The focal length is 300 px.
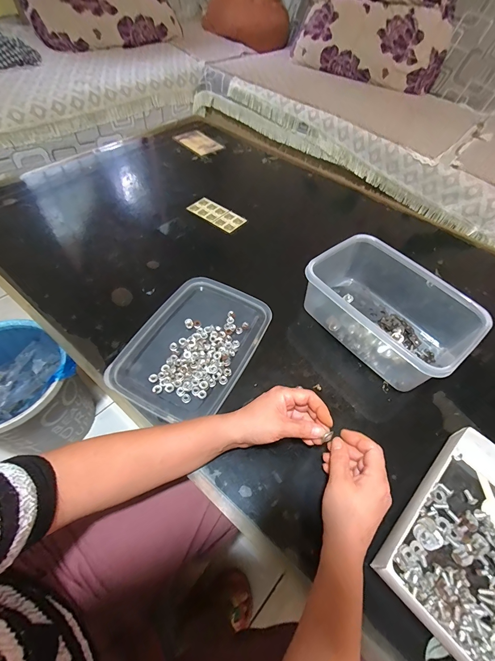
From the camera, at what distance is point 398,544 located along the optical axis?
0.335 metres

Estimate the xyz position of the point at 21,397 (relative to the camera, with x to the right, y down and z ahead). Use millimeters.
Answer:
(-448, 133, 597)

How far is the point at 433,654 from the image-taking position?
292 mm

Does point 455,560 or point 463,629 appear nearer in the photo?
point 463,629

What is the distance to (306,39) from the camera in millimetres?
1369

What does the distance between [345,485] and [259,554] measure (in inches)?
20.03

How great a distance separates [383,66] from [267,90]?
53.1 centimetres

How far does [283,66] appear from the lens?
4.590ft

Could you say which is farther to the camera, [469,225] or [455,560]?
[469,225]

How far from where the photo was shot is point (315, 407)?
364 mm

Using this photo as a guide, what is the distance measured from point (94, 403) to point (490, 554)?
2.721 feet

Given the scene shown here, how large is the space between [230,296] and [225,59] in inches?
59.36

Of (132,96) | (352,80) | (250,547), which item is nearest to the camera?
(250,547)

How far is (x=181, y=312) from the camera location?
0.494m

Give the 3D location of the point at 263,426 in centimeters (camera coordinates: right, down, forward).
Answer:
(1.8, 11.1, 34.7)

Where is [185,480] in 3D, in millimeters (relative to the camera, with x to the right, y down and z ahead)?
(-84, 201, 405)

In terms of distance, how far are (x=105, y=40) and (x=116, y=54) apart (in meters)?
0.079

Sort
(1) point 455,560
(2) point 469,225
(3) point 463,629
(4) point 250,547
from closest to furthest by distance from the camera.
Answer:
(3) point 463,629
(1) point 455,560
(4) point 250,547
(2) point 469,225

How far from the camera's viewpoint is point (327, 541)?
0.954 feet

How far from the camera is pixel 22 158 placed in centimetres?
100.6

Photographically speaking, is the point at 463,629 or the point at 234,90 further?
the point at 234,90

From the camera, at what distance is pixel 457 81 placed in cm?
131.5

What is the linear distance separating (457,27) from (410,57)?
21.1 centimetres
